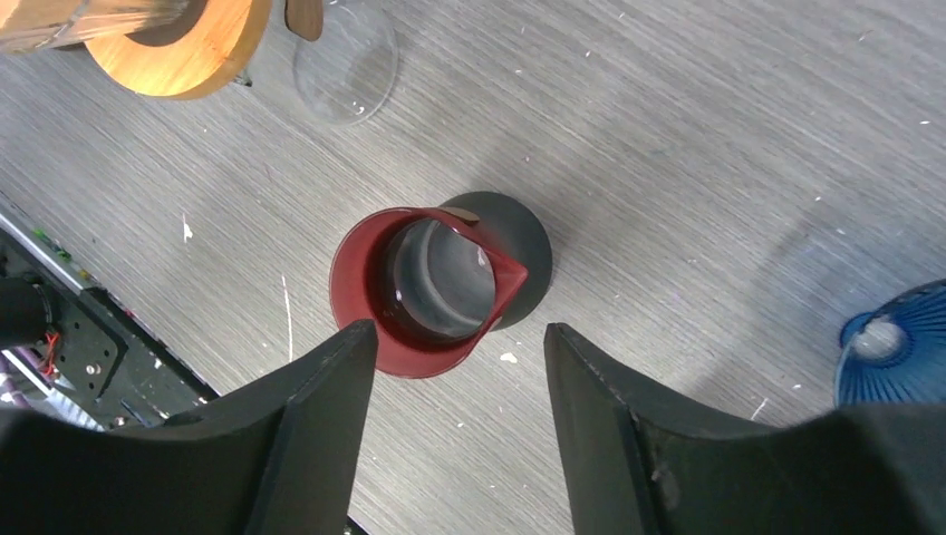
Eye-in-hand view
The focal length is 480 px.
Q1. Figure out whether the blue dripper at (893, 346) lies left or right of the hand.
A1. right

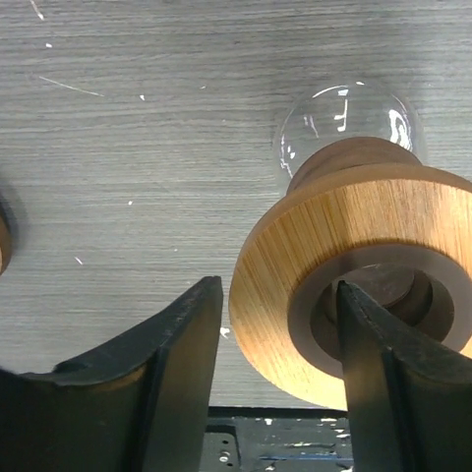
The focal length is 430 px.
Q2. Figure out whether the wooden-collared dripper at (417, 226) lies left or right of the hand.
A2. right

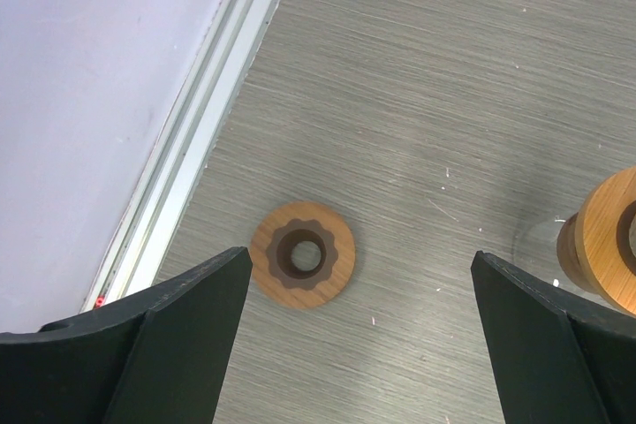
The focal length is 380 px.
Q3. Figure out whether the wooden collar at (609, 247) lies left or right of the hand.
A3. right

